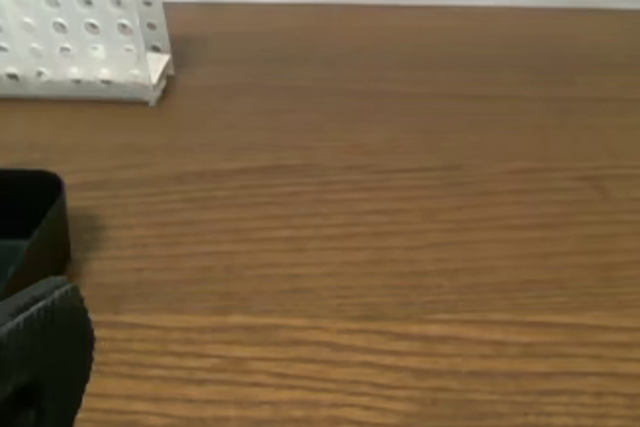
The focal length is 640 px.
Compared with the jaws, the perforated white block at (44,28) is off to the left.
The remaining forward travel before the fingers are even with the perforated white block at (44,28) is 31.6 cm.
